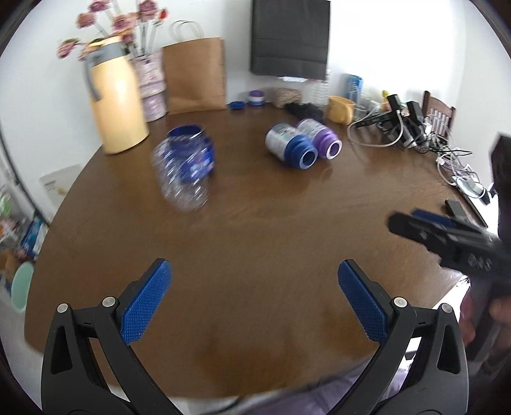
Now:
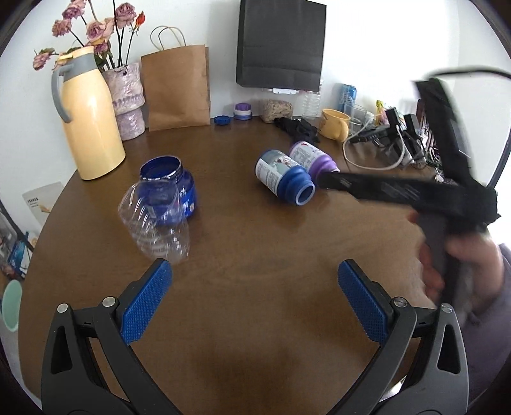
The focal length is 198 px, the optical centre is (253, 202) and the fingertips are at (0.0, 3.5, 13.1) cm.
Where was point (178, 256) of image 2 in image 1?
[197, 204]
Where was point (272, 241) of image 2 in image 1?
[279, 194]
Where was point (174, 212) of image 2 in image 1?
[197, 166]
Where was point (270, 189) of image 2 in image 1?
[277, 155]
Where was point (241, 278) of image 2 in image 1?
[251, 220]
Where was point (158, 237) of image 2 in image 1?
[182, 186]
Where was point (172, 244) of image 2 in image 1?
[193, 194]
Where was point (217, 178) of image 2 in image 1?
[231, 152]
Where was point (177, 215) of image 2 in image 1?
[199, 169]
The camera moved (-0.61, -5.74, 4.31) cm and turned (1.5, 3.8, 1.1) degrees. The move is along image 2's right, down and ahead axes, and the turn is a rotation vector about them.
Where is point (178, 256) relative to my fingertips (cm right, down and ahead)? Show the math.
Match in image 1: (197, 204)
Lens distortion: too large to triangulate
Estimated depth ≈ 22.9 cm
Right of the camera ≈ -9.4 cm
Down from the camera ≈ 6.8 cm
From the fingertips = (right, down, depth) - fingertips = (-9.4, 6.8, 22.9) - (0.0, 3.5, 13.1) = (-9.4, 3.3, 9.8) cm
Between the fingers? no
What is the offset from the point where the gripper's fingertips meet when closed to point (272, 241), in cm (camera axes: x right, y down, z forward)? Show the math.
Match in image 1: (279, 194)
Lens distortion: small
With the camera's turn undone = (279, 194) rotated by (-1.5, -3.8, -1.1) degrees = (266, 199)
Parallax in y = 199 - 241 = -42 px
Pixels from centre = 199 - 202 = -3 px
Depth = (focal length · move down - pixels from centre · move ahead) / parallax = (198 · (-5.74) - (-3) · 4.31) / (-42) = (-1136.52 - (-12.93)) / (-42) = -1123.59 / (-42) = 26.8 cm
Right of the camera = (x - centre x) · depth / focal length = (272 - 253) · 26.8 / 198 = 2.6 cm
Down from the camera = (y - centre y) · depth / focal length = (241 - 202) · 26.8 / 198 = 5.3 cm
From the fingertips = (right, down, depth) - fingertips = (2.6, 5.3, 26.8) - (0.0, 3.5, 13.1) = (2.6, 1.8, 13.7) cm
Between the fingers? no
